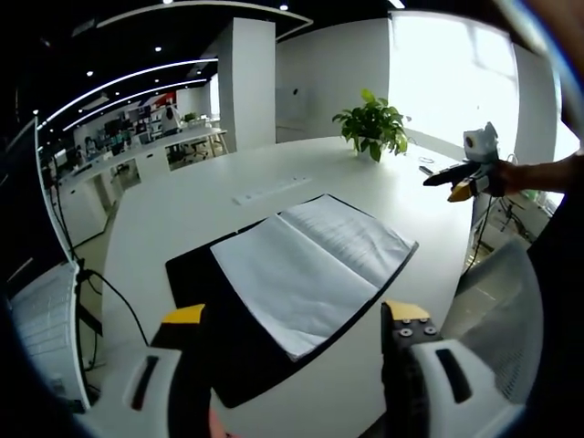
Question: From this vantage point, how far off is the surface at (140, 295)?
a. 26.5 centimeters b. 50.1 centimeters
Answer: a

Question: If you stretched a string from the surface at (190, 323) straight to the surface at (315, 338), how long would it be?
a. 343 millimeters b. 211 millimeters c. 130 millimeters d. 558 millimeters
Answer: b

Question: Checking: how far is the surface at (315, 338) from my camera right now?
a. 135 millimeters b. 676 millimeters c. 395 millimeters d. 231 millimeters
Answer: d

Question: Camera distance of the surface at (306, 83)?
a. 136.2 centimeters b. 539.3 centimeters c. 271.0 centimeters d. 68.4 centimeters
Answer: c

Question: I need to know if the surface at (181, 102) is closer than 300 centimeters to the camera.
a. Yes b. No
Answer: b

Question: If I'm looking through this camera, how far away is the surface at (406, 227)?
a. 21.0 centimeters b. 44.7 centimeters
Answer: b

